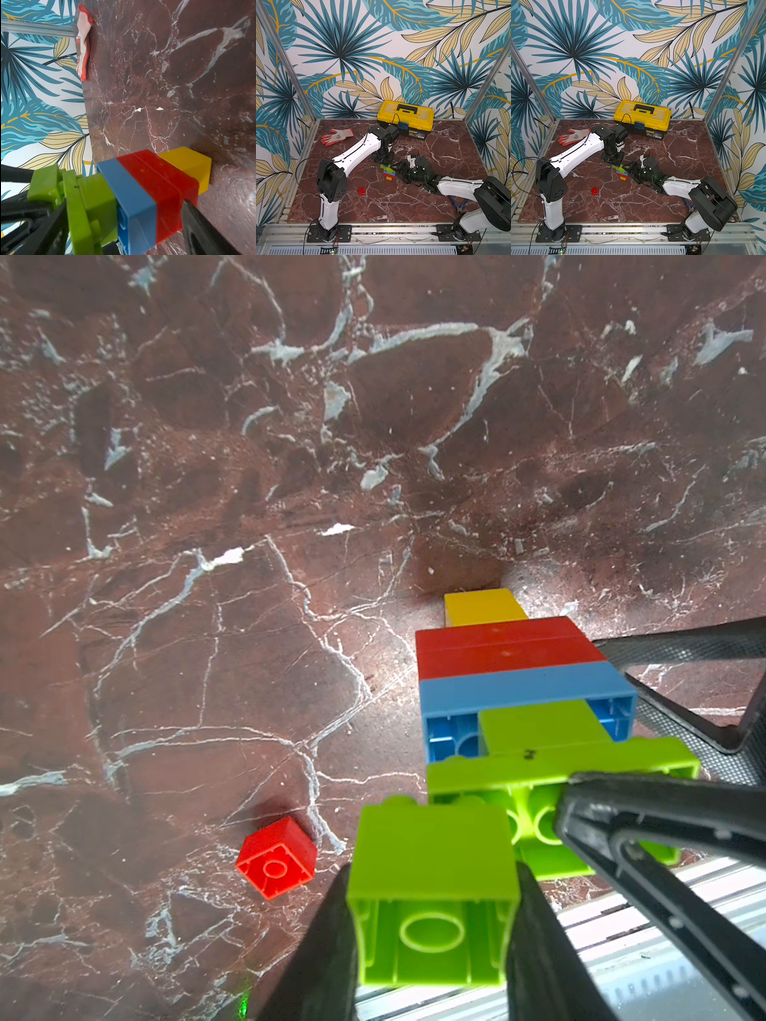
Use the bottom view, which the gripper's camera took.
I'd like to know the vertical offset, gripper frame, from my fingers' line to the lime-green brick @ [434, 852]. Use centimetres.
Up 1.5 centimeters.

